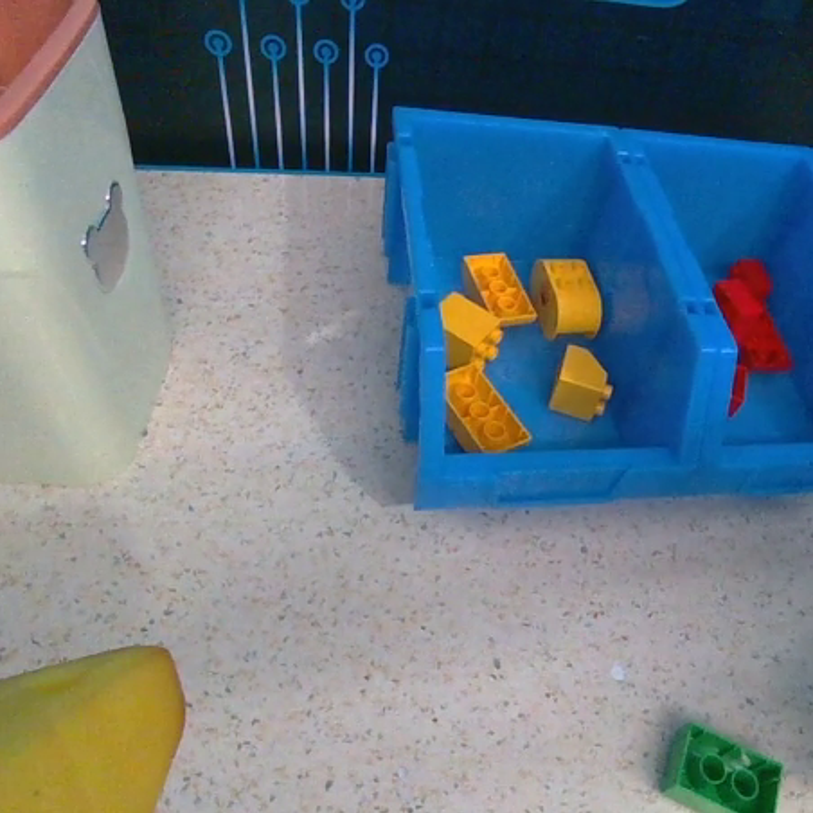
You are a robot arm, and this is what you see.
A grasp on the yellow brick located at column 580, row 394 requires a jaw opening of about 3.5 cm.
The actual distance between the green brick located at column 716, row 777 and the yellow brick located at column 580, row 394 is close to 22.2 cm.
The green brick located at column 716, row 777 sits 32.3 cm from the camera.
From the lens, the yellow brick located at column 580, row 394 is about 43.6 cm away.
